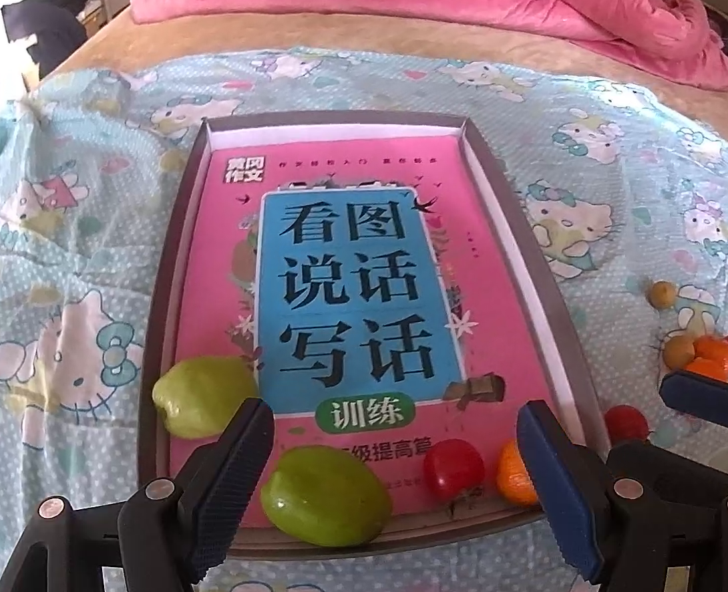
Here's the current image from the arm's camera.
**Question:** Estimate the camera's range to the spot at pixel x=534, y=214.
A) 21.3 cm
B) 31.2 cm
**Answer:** B

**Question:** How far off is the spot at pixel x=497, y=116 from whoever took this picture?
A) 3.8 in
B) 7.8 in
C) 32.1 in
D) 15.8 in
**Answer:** D

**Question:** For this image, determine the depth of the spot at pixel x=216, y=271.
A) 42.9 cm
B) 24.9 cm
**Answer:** B

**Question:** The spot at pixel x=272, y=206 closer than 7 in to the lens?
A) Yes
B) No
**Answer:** B

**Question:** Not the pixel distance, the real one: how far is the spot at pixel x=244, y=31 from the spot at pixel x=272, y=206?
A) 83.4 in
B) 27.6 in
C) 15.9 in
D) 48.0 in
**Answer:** C

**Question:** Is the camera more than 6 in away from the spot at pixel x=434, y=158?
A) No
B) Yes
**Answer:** B

